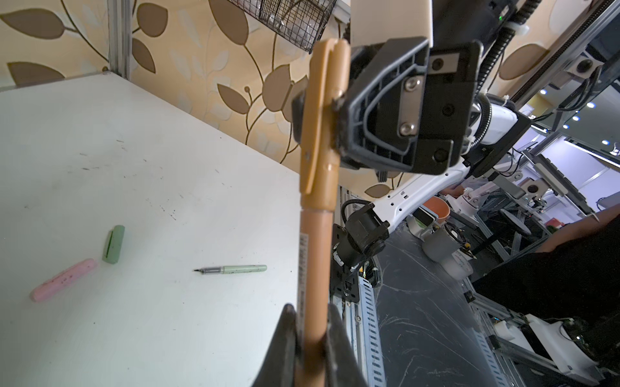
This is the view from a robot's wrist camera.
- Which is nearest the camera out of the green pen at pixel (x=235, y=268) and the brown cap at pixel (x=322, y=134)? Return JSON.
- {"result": "brown cap"}
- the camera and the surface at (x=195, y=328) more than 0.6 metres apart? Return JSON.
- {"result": false}
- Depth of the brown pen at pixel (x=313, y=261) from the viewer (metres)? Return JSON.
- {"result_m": 0.069}
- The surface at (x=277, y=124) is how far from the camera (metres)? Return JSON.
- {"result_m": 0.704}
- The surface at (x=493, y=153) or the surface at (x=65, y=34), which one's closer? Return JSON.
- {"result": "surface at (x=493, y=153)"}
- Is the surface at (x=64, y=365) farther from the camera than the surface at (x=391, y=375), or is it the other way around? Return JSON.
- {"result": "surface at (x=391, y=375)"}
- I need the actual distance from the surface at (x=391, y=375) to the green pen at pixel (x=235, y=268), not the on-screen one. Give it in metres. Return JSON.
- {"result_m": 0.335}
